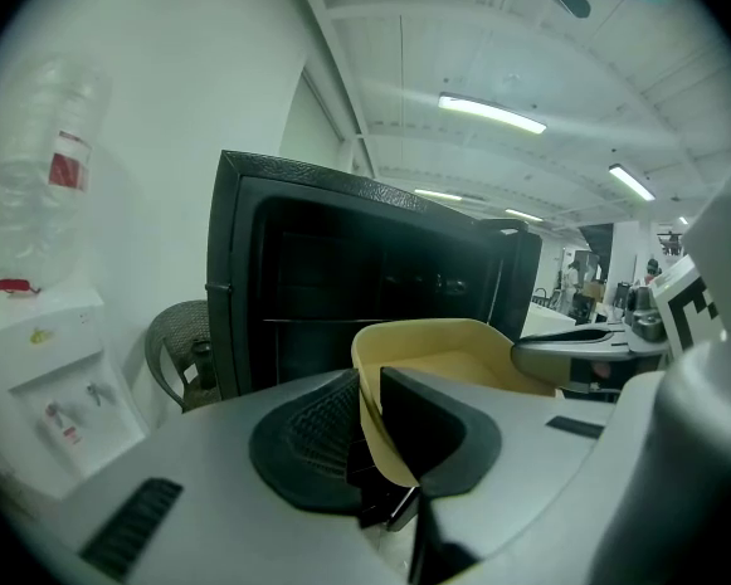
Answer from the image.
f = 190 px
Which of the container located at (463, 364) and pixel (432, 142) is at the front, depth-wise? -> The container located at (463, 364) sits closer.
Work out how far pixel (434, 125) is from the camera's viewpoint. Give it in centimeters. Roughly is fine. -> I'd estimate 197cm.
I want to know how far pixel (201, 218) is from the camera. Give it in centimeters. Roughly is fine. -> I'd say 64cm.
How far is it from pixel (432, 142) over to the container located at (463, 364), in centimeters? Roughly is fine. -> approx 312cm
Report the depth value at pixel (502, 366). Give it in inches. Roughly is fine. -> It's about 6in away.
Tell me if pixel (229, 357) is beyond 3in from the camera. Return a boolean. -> true
